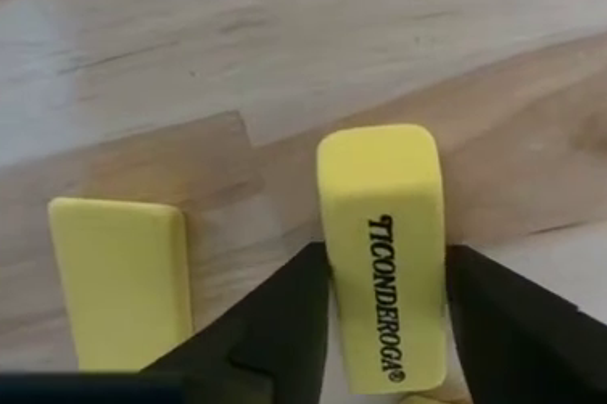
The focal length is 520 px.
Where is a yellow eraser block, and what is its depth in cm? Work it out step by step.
Location: (375, 266)
Edge pixels: (332, 265), (445, 254)
Apparent size = √((445 − 332)² + (265 − 254)²) = 114 px
Actual size ≈ 2.1 cm
Distance = focal length × actual size ÷ apparent size = 520 × 2.1 ÷ 114 = 9.6 cm
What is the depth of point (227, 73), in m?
0.092
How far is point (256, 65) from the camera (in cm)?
9.2
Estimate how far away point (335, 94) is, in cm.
9.6
